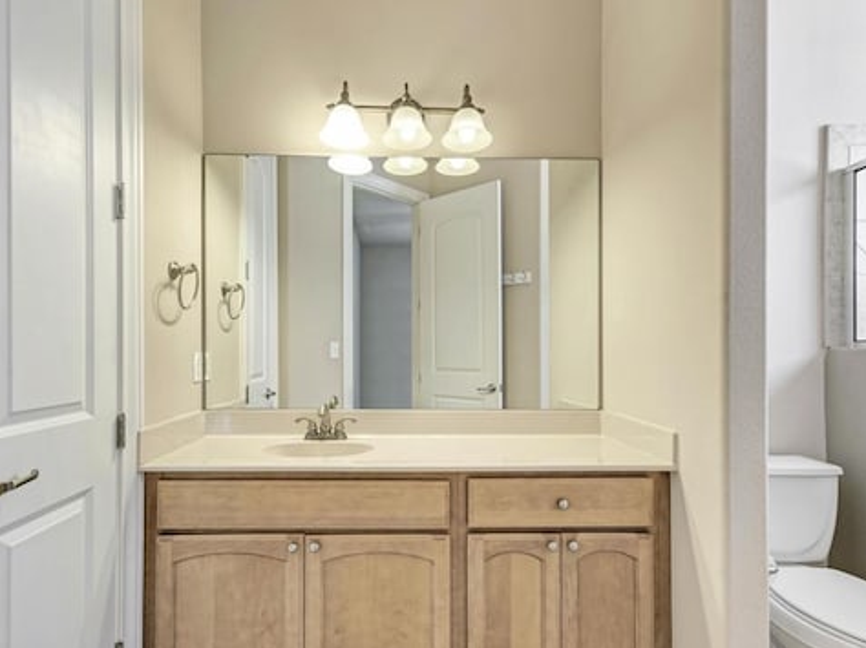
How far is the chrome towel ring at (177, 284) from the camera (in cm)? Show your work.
Edges: (183, 263), (183, 310)
Actual size ≈ 15.8 cm
Apparent size = 310 − 263 = 47 px
Focal length ≈ 570 px
Depth = focal length × actual size ÷ apparent size = 570 × 15.8 ÷ 47 = 191.6 cm
